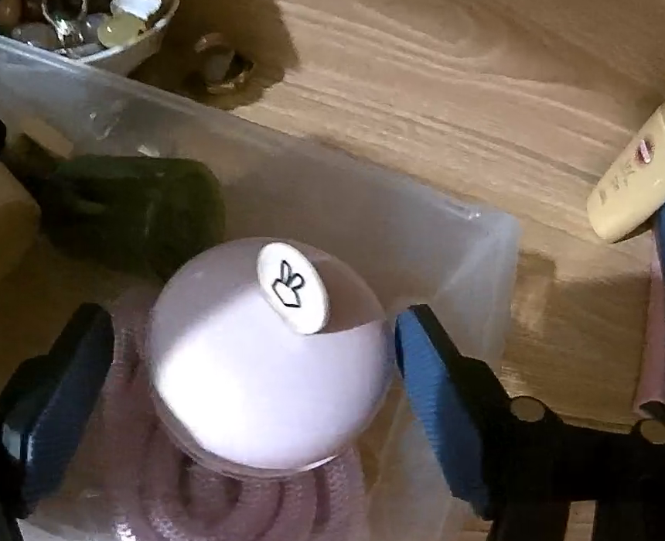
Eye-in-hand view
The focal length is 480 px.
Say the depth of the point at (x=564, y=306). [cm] 22.9
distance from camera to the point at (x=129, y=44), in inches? 6.8
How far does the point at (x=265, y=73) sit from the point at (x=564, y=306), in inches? 8.2
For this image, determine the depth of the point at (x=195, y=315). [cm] 10.3
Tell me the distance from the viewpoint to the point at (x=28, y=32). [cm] 15.6
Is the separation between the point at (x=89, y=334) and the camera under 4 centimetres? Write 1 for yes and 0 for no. 0
